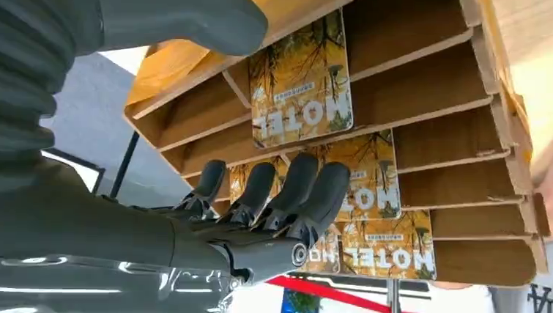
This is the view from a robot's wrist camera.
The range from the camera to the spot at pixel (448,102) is 120 millimeters.
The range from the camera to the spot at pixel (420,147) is 151 millimeters.
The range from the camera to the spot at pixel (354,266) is 195 millimeters.
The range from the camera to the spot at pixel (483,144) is 132 millimeters.
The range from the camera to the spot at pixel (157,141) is 220 millimeters.
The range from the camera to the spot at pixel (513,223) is 151 millimeters.
